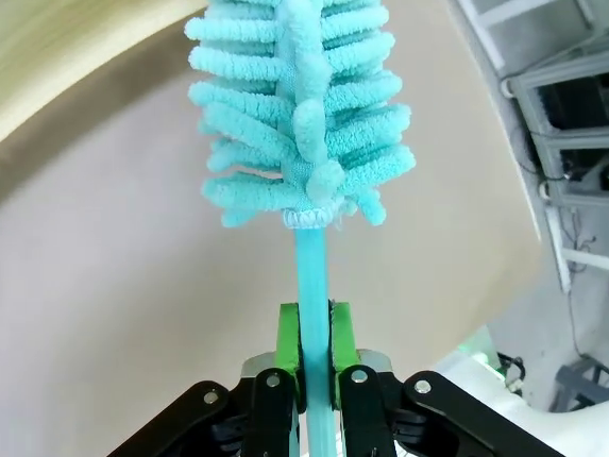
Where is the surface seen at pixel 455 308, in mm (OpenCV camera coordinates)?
(178, 95, 427)

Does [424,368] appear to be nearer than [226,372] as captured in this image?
No

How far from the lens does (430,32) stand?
1.224ft

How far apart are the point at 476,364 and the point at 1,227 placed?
673mm

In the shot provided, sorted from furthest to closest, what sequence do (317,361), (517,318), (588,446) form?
1. (517,318)
2. (588,446)
3. (317,361)

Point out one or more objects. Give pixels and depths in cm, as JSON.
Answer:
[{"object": "teal duster", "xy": [292, 112], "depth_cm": 10.0}]

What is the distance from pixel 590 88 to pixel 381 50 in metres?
1.813

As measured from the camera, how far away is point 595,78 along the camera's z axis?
1313 millimetres

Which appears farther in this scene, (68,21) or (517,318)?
(517,318)

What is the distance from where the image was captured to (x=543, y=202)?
153.4cm

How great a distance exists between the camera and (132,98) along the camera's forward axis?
0.310m

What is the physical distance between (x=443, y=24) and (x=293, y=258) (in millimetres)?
308

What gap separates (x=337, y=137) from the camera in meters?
0.106

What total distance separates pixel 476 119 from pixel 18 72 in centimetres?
42.9

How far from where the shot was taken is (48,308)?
0.311 meters

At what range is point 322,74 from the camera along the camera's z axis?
0.310 ft

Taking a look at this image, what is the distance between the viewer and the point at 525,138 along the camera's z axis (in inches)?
56.57

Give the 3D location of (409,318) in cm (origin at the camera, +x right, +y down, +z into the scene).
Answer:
(11.7, 10.0, 41.1)
